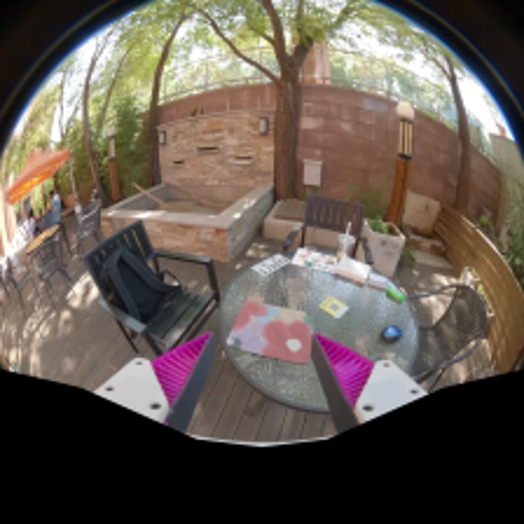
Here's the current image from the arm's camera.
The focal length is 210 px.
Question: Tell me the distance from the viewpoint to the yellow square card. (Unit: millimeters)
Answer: 721

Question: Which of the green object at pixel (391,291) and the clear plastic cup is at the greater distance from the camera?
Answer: clear plastic cup

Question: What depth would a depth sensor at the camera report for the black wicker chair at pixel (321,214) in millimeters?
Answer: 1549

